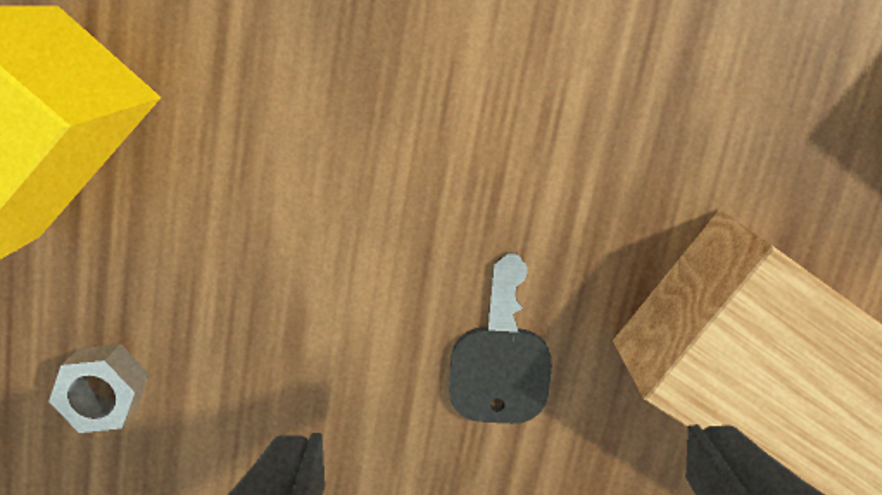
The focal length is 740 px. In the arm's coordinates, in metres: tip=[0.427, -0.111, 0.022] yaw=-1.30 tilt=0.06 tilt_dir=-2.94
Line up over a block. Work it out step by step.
Block: at (820, 394)
Going straight down, the gripper lands at: (479, 283)
Offset right in the picture ≈ 0.074 m
Offset up in the picture ≈ -0.016 m
Picture right, in the arm's axes = (cos(yaw), sin(yaw)) = (cos(-1.30), sin(-1.30)) = (0.267, -0.964)
Picture up, in the arm's axes = (-sin(yaw), cos(yaw)) = (0.964, 0.267)
Move = offset right * picture right + offset up * picture up = 0.074 * (0.267, -0.964) + (-0.016) * (0.964, 0.267) = (0.004, -0.076) m
New position = tip + move = (0.427, -0.111) + (0.004, -0.076) = (0.431, -0.187) m
Length of the move = sqrt(0.004^2 + (-0.076)^2) = 0.076 m
Already lined up (within 0.02 m)? 0.076 >= 0.02, so no
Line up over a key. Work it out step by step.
Key: at (501, 357)
Going straight down, the gripper lands at: (479, 283)
Offset right in the picture ≈ 0.006 m
Offset up in the picture ≈ -0.020 m
Picture right, in the arm's axes = (cos(yaw), sin(yaw)) = (cos(-1.30), sin(-1.30)) = (0.267, -0.964)
Picture up, in the arm's axes = (-sin(yaw), cos(yaw)) = (0.964, 0.267)
Move = offset right * picture right + offset up * picture up = 0.006 * (0.267, -0.964) + (-0.020) * (0.964, 0.267) = (-0.018, -0.011) m
New position = tip + move = (0.427, -0.111) + (-0.018, -0.011) = (0.409, -0.122) m
Length of the move = sqrt((-0.018)^2 + (-0.011)^2) = 0.021 m
Already lined up (within 0.02 m)? 0.021 >= 0.02, so no
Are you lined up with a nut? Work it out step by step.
Nut: at (87, 401)
Going straight down, the gripper lands at: (479, 283)
Offset right in the picture ≈ -0.104 m
Offset up in the picture ≈ -0.029 m
Picture right, in the arm's axes = (cos(yaw), sin(yaw)) = (cos(-1.30), sin(-1.30)) = (0.267, -0.964)
Picture up, in the arm's axes = (-sin(yaw), cos(yaw)) = (0.964, 0.267)
Move = offset right * picture right + offset up * picture up = -0.104 * (0.267, -0.964) + (-0.029) * (0.964, 0.267) = (-0.056, 0.093) m
New position = tip + move = (0.427, -0.111) + (-0.056, 0.093) = (0.371, -0.018) m
Length of the move = sqrt((-0.056)^2 + 0.093^2) = 0.109 m
Lined up (within 0.02 m)? 0.109 >= 0.02, so no
